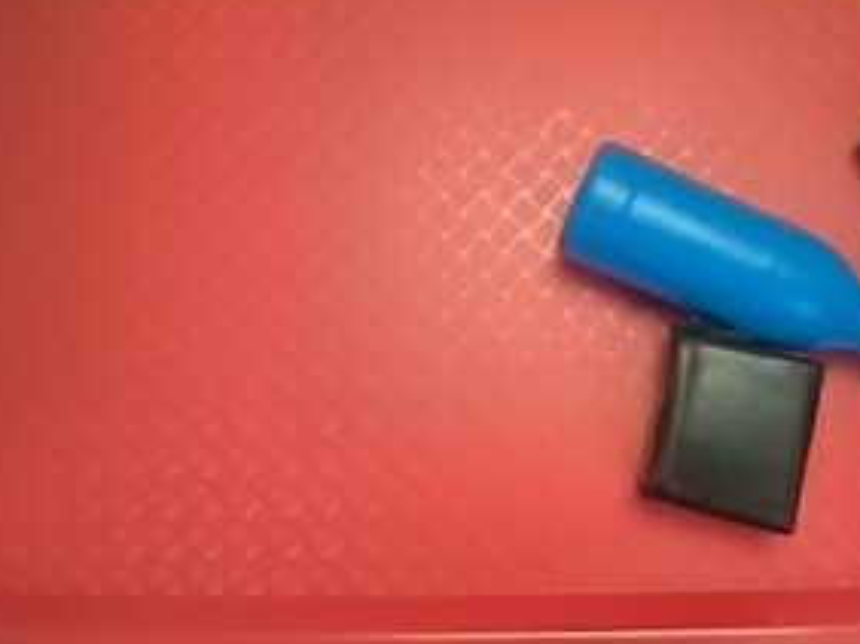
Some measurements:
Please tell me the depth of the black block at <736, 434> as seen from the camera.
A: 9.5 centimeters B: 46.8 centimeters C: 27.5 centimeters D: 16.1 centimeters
C
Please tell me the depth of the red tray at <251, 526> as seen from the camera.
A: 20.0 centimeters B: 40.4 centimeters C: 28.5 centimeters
C
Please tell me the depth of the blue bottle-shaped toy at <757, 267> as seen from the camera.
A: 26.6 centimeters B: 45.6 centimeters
A
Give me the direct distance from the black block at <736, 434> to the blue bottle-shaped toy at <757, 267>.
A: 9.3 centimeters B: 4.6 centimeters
B
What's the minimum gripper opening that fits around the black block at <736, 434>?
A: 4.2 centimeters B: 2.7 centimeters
A
